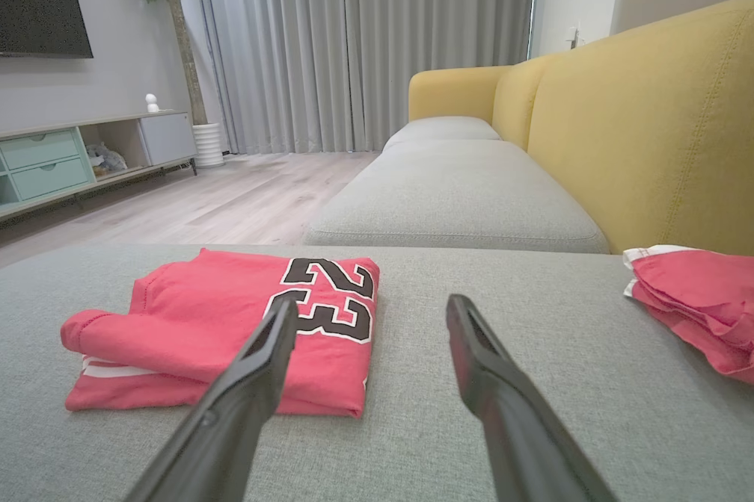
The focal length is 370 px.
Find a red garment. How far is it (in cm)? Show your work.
Position in the image: (158, 350)
Endpoints: (62, 328), (372, 335)
Apparent size = sqrt((372 - 62)^2 + (335 - 328)^2) = 310 px
Physical size: about 21.5 cm
Distance from the camera = focal length * physical size / apparent size = 370 * 21.5 / 310 = 25.7 cm
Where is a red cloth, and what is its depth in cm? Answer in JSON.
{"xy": [743, 305], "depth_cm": 22.4}
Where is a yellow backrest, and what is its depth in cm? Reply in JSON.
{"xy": [687, 122], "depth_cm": 48.1}
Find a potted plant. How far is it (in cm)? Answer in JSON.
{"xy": [212, 131], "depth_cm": 313.9}
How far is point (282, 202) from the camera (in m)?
2.11
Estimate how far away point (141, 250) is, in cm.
52.2
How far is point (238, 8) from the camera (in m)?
3.35
